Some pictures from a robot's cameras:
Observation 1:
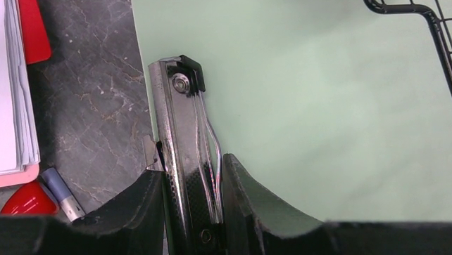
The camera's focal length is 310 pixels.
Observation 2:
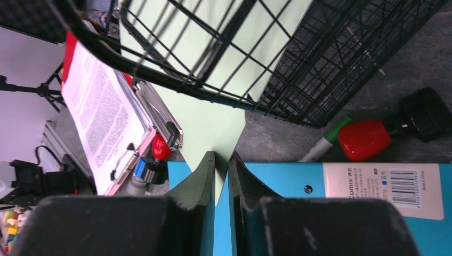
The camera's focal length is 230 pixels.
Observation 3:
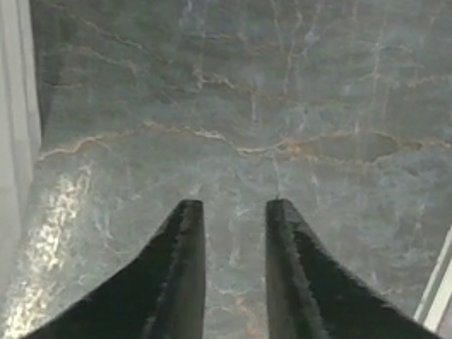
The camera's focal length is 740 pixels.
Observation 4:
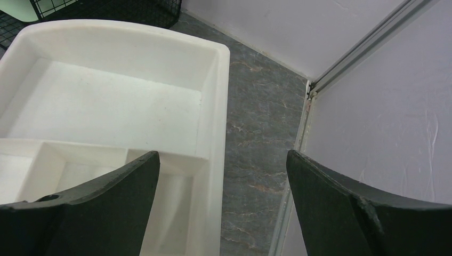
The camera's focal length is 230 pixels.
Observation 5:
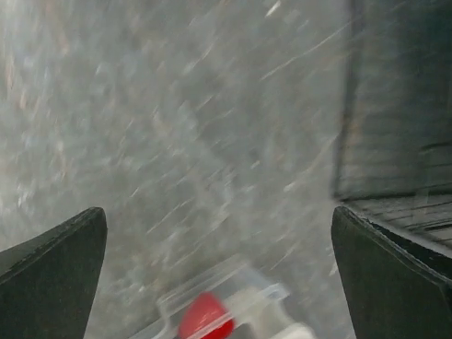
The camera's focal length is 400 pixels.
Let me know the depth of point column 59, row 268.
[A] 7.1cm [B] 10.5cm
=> [B]
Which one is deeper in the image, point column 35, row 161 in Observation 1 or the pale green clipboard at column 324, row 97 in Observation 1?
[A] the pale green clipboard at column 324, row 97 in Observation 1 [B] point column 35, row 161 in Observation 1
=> [B]
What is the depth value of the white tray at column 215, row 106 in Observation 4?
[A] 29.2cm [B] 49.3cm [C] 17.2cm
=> [C]
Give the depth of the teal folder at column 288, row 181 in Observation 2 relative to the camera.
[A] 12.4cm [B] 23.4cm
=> [B]
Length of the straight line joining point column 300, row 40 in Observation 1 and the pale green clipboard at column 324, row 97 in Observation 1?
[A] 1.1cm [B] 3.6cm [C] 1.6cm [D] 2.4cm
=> [B]
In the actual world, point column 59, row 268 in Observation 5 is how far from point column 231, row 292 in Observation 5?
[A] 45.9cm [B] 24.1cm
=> [B]
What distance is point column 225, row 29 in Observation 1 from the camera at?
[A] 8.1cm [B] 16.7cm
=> [B]
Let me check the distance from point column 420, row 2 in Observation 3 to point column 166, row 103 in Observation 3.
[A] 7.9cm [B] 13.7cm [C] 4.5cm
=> [B]
